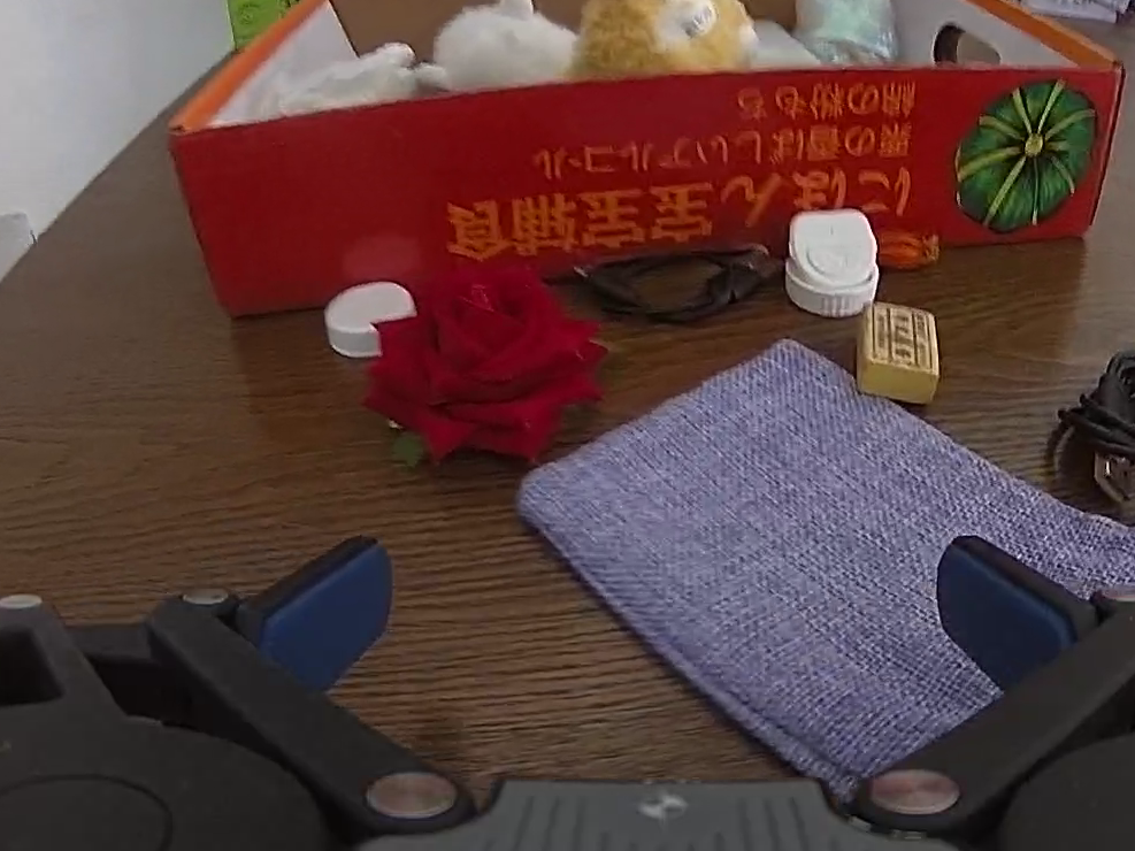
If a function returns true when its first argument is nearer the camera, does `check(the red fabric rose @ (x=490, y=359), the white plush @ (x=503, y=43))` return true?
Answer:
yes
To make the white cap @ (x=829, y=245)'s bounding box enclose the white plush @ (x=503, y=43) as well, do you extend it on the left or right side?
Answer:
left
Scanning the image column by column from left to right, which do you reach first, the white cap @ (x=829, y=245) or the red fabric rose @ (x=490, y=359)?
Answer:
the red fabric rose
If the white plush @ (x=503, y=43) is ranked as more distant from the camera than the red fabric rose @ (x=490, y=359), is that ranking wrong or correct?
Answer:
correct
